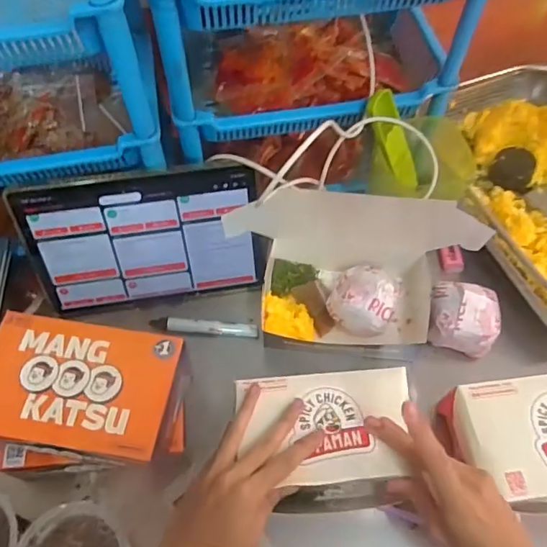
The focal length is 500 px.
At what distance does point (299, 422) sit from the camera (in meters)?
0.468

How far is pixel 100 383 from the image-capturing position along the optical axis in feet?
1.425

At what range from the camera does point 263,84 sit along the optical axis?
0.561m

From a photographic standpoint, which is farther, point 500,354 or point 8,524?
point 500,354

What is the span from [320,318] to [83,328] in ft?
0.867

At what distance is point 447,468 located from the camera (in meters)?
0.372

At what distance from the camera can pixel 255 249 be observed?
58.8cm

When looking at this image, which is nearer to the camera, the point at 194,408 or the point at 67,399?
the point at 67,399

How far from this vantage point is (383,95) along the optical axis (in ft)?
1.663

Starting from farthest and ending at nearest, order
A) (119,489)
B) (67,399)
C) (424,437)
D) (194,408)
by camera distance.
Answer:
1. (194,408)
2. (119,489)
3. (67,399)
4. (424,437)

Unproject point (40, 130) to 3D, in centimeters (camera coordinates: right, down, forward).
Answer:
(-25.3, -15.5, 54.4)

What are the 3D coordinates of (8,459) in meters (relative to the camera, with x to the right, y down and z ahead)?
(-0.245, 0.172, 0.462)

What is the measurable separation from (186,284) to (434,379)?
0.308 metres

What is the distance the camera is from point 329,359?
0.596 metres

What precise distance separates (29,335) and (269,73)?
1.208 ft

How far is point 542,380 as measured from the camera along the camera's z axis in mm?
496

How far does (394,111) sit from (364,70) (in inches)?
2.87

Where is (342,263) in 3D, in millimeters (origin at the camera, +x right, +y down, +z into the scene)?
(85, -12, 615)

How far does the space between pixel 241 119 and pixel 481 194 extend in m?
0.348

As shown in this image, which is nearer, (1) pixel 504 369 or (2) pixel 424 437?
(2) pixel 424 437

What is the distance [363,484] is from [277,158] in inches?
16.85

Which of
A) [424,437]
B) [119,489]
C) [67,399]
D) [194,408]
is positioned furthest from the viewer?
[194,408]

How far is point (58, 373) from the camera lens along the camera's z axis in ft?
1.440
